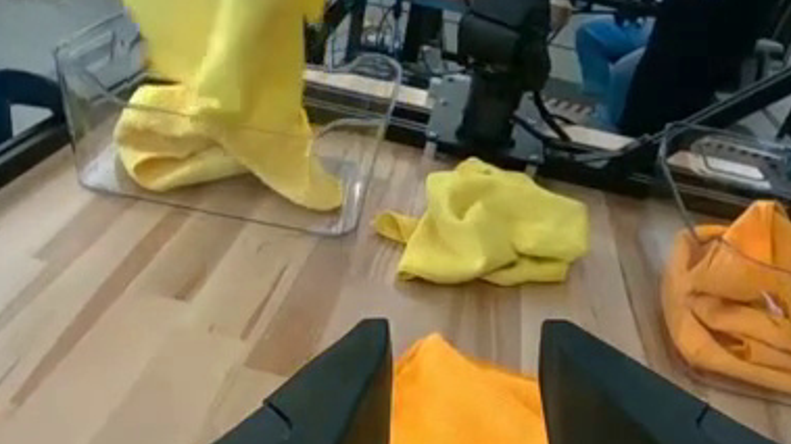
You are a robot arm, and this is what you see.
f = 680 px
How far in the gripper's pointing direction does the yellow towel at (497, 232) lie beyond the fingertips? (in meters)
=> 0.402
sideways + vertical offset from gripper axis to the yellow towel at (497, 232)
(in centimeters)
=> 5.5 right and 12.1 down
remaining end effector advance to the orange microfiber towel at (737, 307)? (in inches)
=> 13.6
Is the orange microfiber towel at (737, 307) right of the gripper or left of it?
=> right
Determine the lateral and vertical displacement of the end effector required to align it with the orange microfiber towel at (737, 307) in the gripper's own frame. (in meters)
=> 0.224 right and 0.158 down
